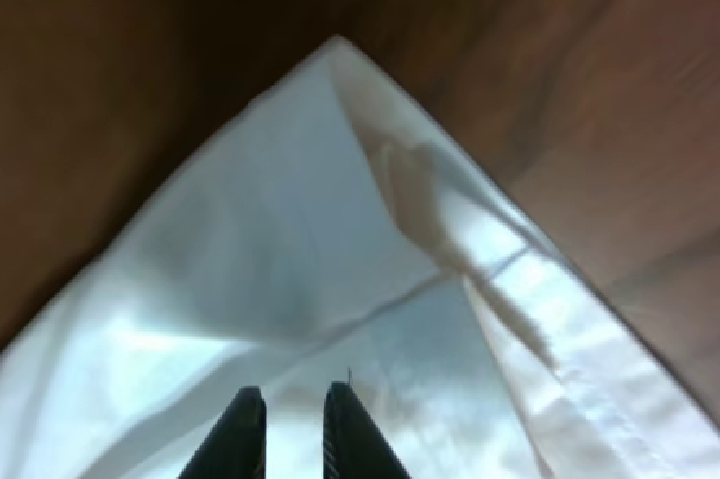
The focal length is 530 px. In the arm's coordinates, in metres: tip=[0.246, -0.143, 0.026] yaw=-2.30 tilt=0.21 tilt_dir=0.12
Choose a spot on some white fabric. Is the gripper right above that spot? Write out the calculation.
White fabric: at (329, 258)
Where the gripper would land: (321, 325)
Offset right in the image ≈ 0.002 m
Offset up in the image ≈ 0.019 m
Image right, in the arm's axes = (cos(yaw), sin(yaw)) = (cos(-2.30), sin(-2.30)) = (-0.666, -0.746)
Image up, in the arm's axes = (-sin(yaw), cos(yaw)) = (0.746, -0.666)
Move = offset right × image right + offset up × image up = 0.002 × (-0.666, -0.746) + 0.019 × (0.746, -0.666) = (0.013, -0.014) m
Goal = tip + move = (0.246, -0.143) + (0.013, -0.014) = (0.259, -0.157) m
Length of the move = √(0.013² + (-0.014)²) = 0.019 m
Lined up (within 0.02 m)? 0.019 < 0.02, so yes
